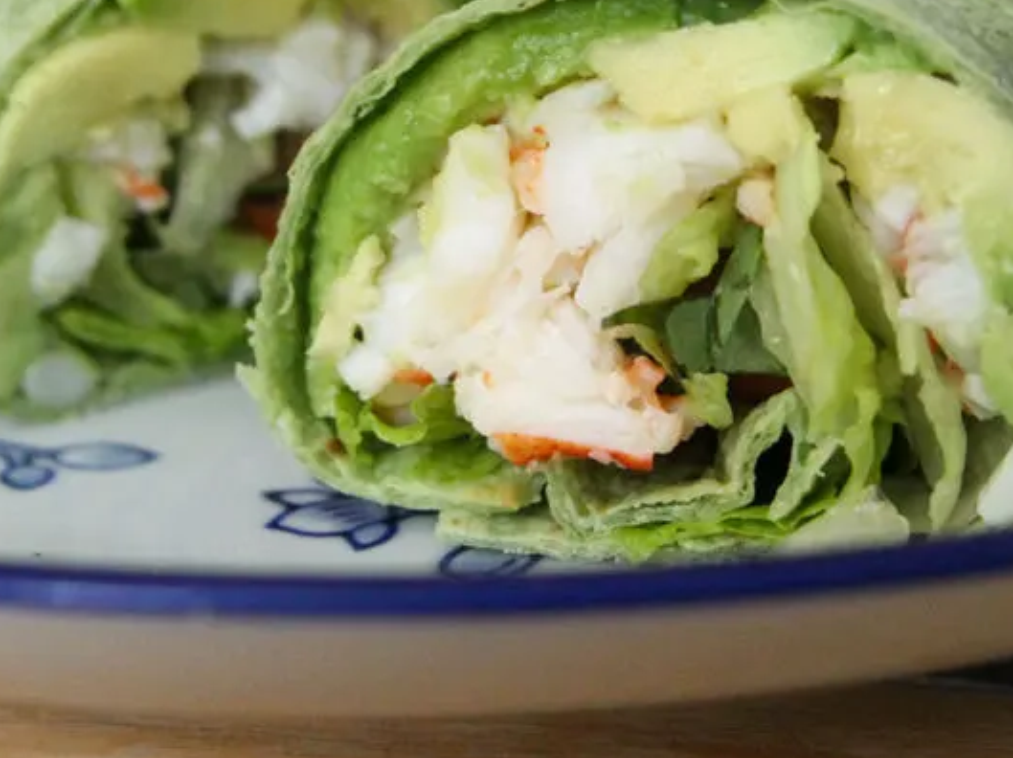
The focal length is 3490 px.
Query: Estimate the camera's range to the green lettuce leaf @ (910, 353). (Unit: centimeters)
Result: 27.7 centimeters.
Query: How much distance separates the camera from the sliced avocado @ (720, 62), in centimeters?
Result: 27.9 centimeters.
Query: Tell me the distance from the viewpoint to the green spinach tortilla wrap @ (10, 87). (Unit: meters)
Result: 0.318 meters.
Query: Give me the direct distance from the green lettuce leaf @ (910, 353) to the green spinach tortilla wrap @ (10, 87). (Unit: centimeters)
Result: 9.0 centimeters.
